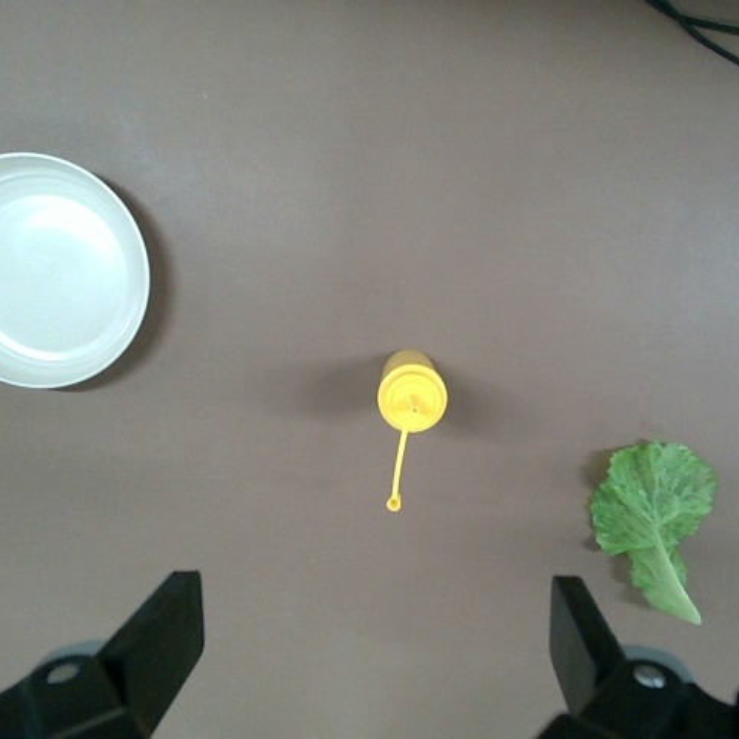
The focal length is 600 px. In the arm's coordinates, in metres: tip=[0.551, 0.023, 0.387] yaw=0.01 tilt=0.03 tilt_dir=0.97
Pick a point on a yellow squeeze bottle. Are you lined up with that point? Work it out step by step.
Yellow squeeze bottle: at (410, 390)
Where the gripper would land: (396, 427)
Gap right in the picture: about 0.010 m
Gap up in the picture: about 0.026 m
Picture right, in the arm's axes = (cos(yaw), sin(yaw)) = (cos(0.01), sin(0.01)) = (1.000, 0.010)
Picture up, in the arm's axes = (-sin(yaw), cos(yaw)) = (-0.010, 1.000)
Move = gap right * picture right + gap up * picture up = 0.010 * (1.000, 0.010) + 0.026 * (-0.010, 1.000) = (0.010, 0.026) m
Target = tip + move = (0.551, 0.023) + (0.010, 0.026) = (0.561, 0.049) m
Distance to move = sqrt(0.010^2 + 0.026^2) = 0.028 m
Lined up (within 0.02 m)? 0.028 >= 0.02, so no
